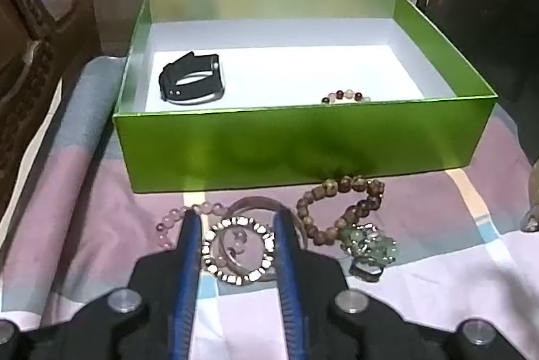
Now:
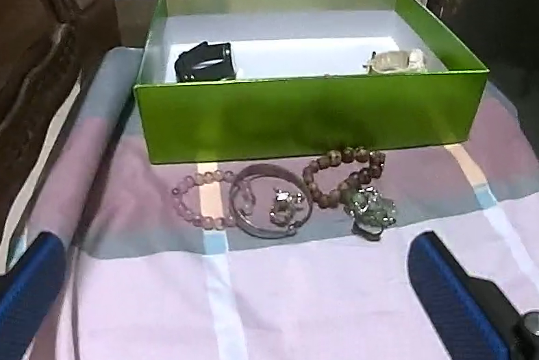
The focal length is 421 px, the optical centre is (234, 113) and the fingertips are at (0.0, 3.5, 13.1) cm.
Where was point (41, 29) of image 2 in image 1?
[11, 49]
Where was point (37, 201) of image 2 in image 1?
[11, 245]
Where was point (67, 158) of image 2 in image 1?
[42, 196]
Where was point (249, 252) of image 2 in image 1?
[241, 296]
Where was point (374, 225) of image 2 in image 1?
[372, 264]
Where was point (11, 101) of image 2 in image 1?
out of view
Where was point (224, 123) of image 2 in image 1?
[212, 150]
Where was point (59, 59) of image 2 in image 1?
[32, 82]
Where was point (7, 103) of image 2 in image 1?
out of view
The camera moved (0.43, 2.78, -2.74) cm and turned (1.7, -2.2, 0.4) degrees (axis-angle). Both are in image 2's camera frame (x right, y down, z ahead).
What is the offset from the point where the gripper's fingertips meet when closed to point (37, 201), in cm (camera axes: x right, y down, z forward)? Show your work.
Same point in image 1: (11, 245)
Lens distortion: too large to triangulate
Depth ~ 23.7 cm
Right of the camera ~ -12.3 cm
Down from the camera ~ 5.4 cm
From the fingertips = (right, down, depth) - fingertips = (-12.3, 5.4, 23.7) - (0.0, 3.5, 13.1) = (-12.3, 1.9, 10.6) cm
Between the fingers? no
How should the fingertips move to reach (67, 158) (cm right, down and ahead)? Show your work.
Same point in image 1: (42, 196)
Lens distortion: too large to triangulate
Depth ~ 27.5 cm
Right of the camera ~ -11.6 cm
Down from the camera ~ 3.1 cm
From the fingertips = (right, down, depth) - fingertips = (-11.6, 3.1, 27.5) - (0.0, 3.5, 13.1) = (-11.6, -0.4, 14.4) cm
Between the fingers? no
